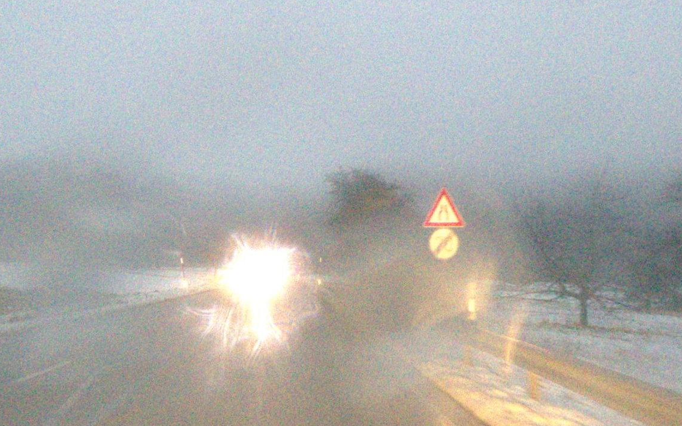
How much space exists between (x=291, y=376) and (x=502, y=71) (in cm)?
819

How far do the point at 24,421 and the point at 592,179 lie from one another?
3999 cm

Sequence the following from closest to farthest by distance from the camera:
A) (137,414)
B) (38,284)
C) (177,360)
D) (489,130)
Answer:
(137,414), (177,360), (489,130), (38,284)

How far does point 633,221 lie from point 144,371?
3507 centimetres

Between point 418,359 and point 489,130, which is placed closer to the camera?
point 418,359

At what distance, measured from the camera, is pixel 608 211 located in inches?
1809

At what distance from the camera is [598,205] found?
46.0 meters

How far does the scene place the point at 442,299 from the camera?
1489cm

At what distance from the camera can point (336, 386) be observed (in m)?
11.9

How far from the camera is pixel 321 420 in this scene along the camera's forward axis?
932 centimetres

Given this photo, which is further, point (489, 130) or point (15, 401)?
point (489, 130)

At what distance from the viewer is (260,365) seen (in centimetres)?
1410

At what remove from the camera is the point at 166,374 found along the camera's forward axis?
12.9 metres

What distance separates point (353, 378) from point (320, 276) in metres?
52.9

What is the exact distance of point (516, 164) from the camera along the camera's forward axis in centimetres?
1859

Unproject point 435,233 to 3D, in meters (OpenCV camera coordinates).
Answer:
(1.83, 0.38, 18.93)

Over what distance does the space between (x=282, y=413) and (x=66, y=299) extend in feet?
118

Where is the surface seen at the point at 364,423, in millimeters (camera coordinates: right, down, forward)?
(226, 1888, 9059)

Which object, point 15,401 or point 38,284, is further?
point 38,284

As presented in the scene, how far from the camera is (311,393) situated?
36.5ft

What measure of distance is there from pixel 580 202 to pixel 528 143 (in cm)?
2797

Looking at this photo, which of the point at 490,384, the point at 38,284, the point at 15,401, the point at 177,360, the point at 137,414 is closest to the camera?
the point at 137,414

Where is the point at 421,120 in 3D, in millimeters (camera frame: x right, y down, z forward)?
(1555, -1702, 18929)
